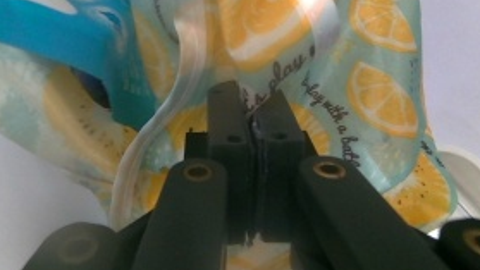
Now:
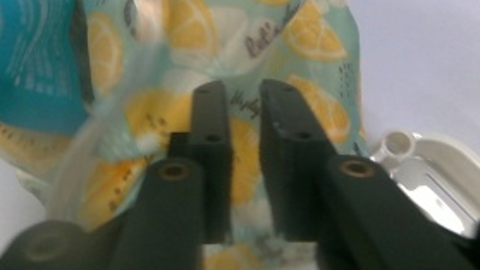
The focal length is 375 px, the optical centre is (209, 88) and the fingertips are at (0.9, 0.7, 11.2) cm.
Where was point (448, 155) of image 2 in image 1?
[460, 166]
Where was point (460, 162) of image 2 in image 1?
[471, 173]
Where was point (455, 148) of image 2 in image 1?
[468, 160]
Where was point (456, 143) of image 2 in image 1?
[469, 155]
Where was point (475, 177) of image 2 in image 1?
out of view
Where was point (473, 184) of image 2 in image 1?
out of view
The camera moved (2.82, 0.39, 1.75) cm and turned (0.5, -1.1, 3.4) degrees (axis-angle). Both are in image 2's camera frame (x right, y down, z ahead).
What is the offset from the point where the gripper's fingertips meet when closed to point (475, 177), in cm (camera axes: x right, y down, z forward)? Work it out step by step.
In image 1: out of view, so can't triangulate
Depth by eye ≈ 19.1 cm
Right of the camera ≈ 13.7 cm
Down from the camera ≈ 4.6 cm
Offset = (right, down, depth) − fingertips = (13.7, 4.6, 19.1) − (0.9, 0.7, 11.2) = (12.8, 3.9, 7.9) cm
Is that point where the fingertips would close? no
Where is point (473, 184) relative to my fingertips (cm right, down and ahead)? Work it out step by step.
In image 1: out of view, so can't triangulate
Depth by eye ≈ 19.9 cm
Right of the camera ≈ 14.2 cm
Down from the camera ≈ 5.2 cm
Offset = (right, down, depth) − fingertips = (14.2, 5.2, 19.9) − (0.9, 0.7, 11.2) = (13.3, 4.5, 8.7) cm
Is that point where the fingertips would close? no
